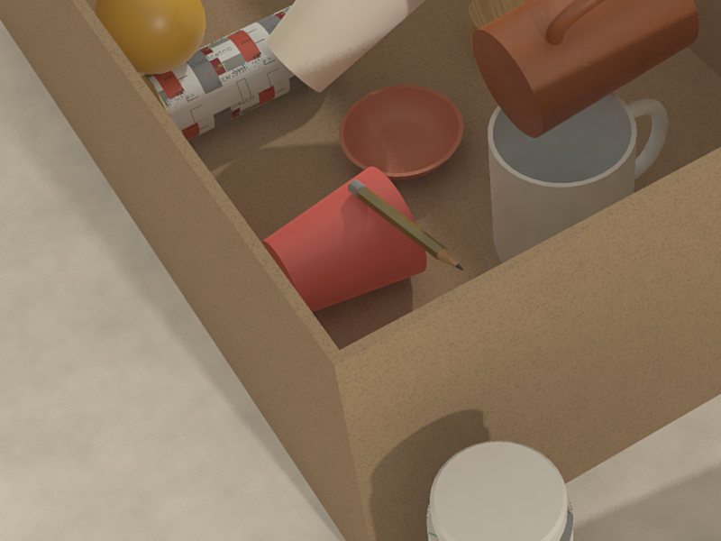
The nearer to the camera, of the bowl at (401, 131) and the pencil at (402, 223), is the pencil.
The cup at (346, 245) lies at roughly 0.96 metres from the camera.
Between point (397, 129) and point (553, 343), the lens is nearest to point (553, 343).
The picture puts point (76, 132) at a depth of 1.13 metres.
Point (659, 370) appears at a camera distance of 0.89 metres.
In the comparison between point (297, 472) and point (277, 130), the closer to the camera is point (297, 472).
